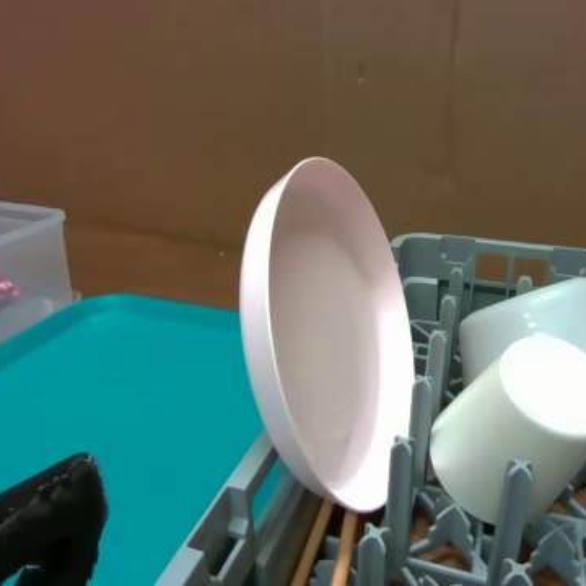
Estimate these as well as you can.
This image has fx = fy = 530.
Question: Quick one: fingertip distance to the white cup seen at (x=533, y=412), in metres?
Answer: Around 0.156m, I'd say.

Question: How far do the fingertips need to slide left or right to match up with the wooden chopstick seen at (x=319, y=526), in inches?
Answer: Best guess: 0.7in left.

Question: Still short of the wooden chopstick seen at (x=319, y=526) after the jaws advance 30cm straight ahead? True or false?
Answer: false

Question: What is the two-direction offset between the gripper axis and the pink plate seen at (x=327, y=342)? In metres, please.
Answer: Move the gripper 0.016m left and 0.081m down.

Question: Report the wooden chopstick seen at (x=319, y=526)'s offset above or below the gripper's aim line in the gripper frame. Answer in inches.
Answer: It's 6.0in down in the gripper's frame.

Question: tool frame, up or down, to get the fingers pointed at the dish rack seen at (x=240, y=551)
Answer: It's down in the gripper's frame.

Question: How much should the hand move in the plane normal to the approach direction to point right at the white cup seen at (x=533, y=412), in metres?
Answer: It's 0.077m right and 0.072m down.

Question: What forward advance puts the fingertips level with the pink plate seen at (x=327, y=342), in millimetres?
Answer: The pink plate seen at (x=327, y=342) is 190mm ahead.

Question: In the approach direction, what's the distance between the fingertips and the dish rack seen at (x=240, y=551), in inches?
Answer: About 2.8in, forward only.

